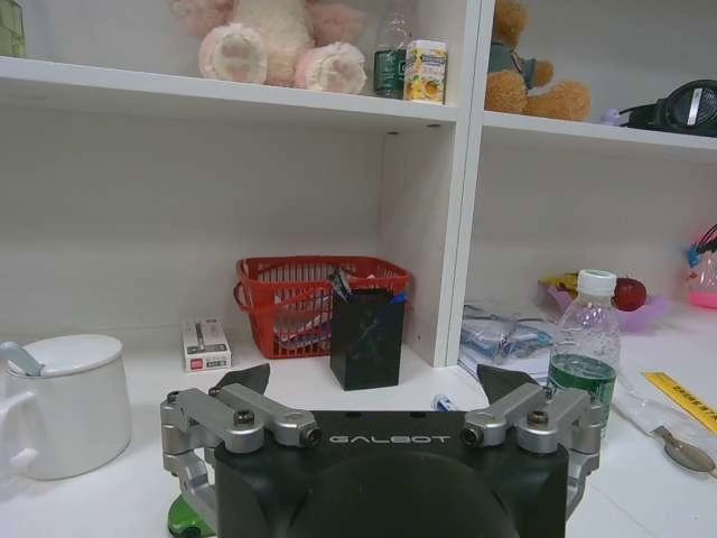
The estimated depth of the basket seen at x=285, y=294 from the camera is 58.0 centimetres.
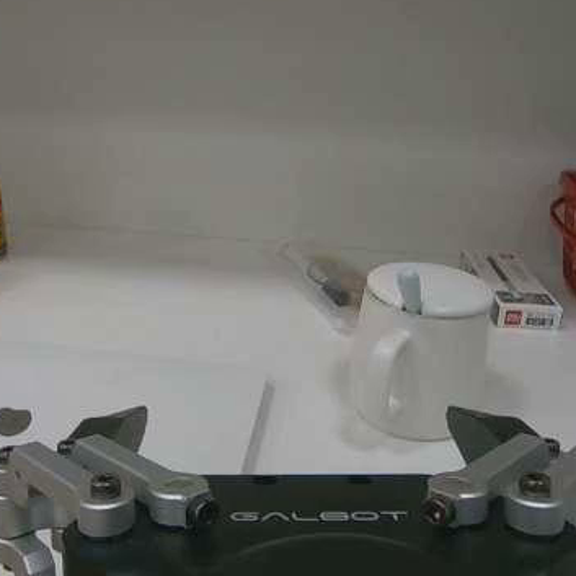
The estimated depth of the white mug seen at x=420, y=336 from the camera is 40.3 centimetres.
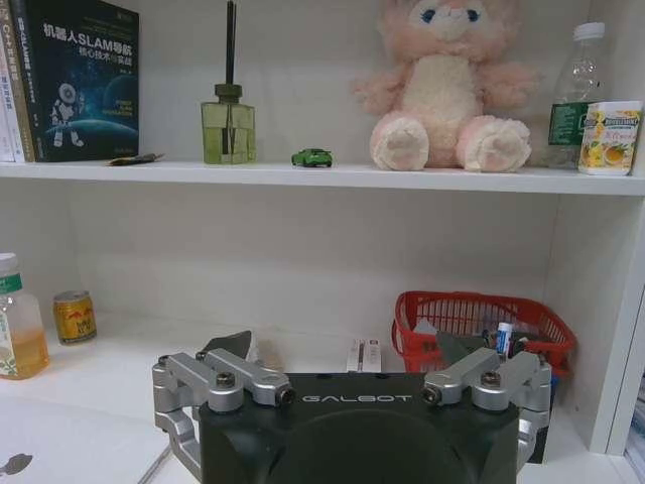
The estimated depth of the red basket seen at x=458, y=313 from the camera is 72.1 centimetres.
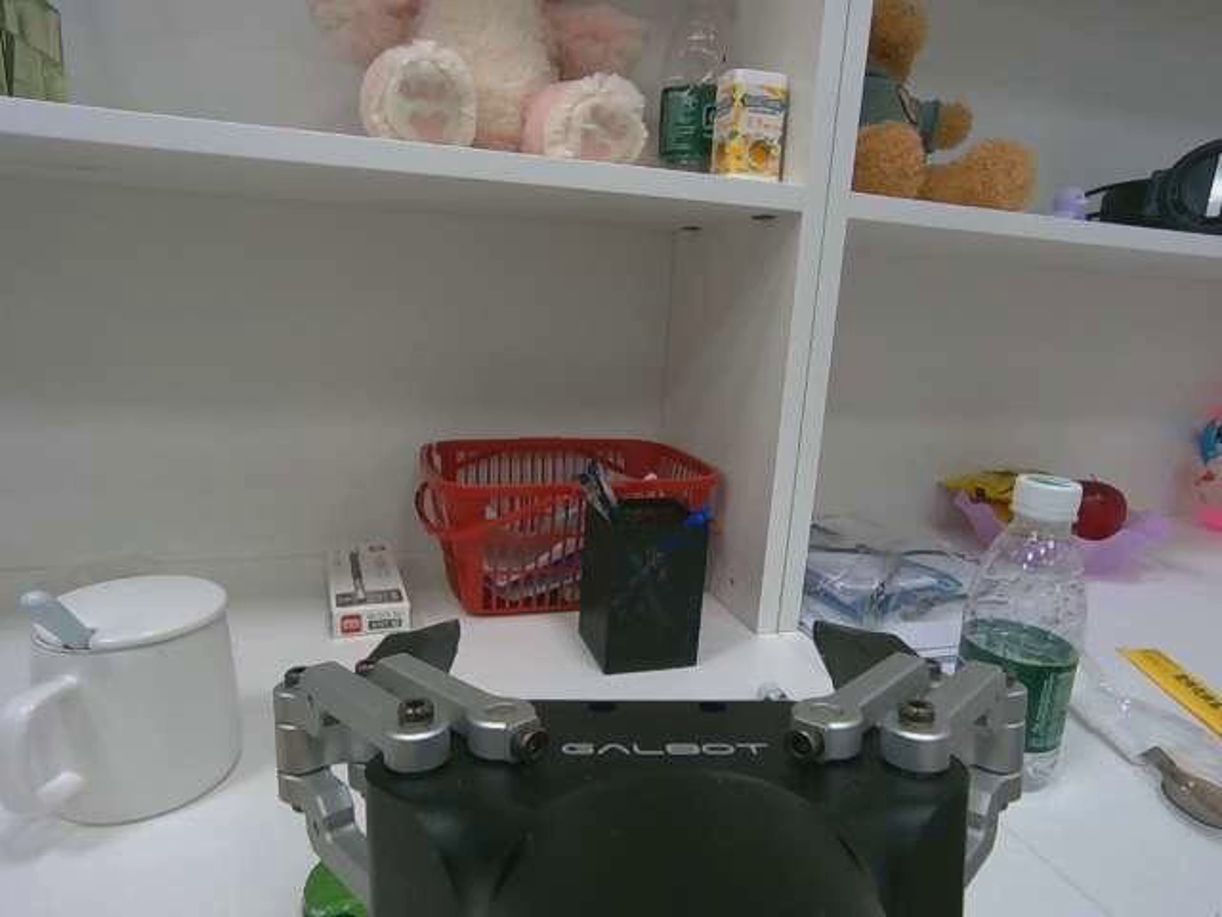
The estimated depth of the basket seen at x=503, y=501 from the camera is 57.6 centimetres.
